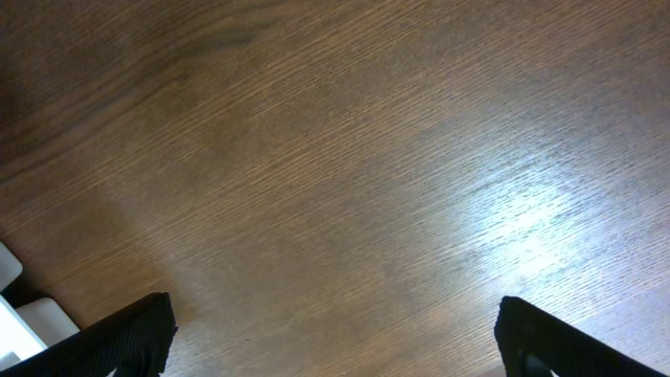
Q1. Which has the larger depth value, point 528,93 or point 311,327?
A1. point 311,327

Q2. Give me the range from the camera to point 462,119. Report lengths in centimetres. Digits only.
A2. 22

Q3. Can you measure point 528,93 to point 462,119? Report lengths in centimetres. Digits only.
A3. 4

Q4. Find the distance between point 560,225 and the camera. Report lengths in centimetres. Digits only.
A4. 23

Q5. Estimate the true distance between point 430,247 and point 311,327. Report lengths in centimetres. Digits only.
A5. 11

